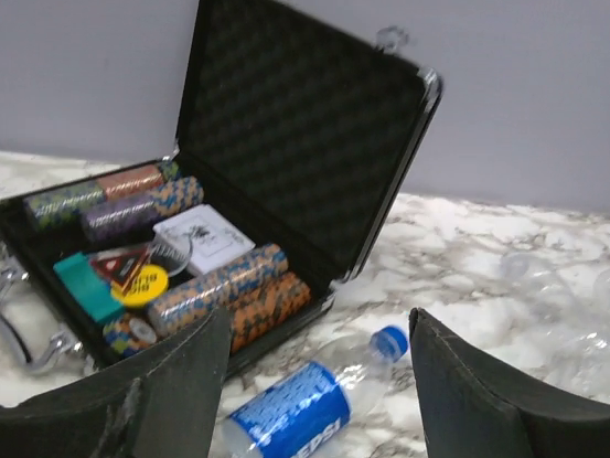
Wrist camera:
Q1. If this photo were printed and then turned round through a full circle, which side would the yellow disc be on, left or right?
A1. left

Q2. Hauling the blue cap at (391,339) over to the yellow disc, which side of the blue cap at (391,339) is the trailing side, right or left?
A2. right

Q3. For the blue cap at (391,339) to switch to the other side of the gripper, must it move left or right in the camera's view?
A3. left

